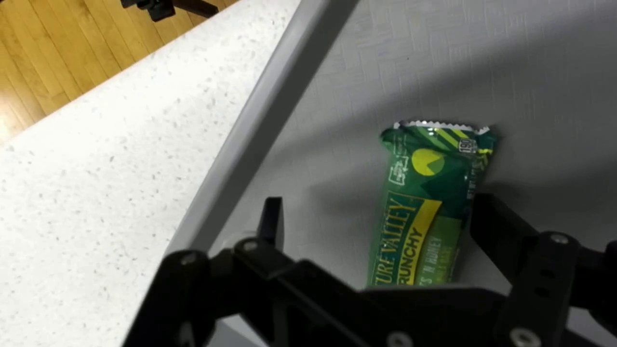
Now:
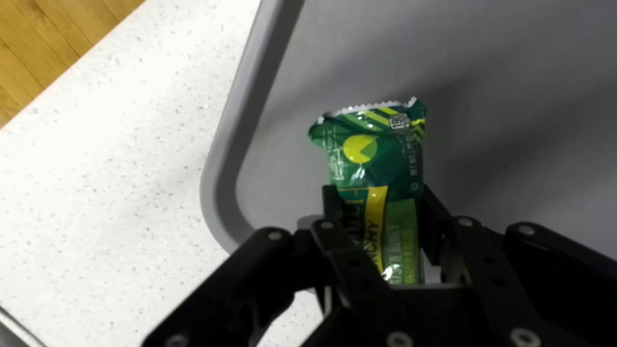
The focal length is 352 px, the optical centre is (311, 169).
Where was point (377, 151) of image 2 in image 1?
moved
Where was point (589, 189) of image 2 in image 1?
out of view
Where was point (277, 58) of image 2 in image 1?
[265, 146]
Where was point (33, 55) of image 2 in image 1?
[71, 48]
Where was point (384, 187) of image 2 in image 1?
moved
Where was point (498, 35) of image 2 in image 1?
[515, 167]
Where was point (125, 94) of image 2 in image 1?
[103, 149]
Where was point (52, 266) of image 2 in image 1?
[3, 304]
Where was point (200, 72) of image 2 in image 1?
[183, 143]
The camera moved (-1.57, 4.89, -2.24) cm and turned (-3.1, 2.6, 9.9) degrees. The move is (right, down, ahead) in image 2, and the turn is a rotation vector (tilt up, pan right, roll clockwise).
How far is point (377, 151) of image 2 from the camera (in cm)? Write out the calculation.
Same point in image 1: it moved, so can't triangulate
Estimated depth ≈ 15.1 cm
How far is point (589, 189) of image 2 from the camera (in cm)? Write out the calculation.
Same point in image 1: out of view, so can't triangulate
Estimated depth ≈ 22.5 cm
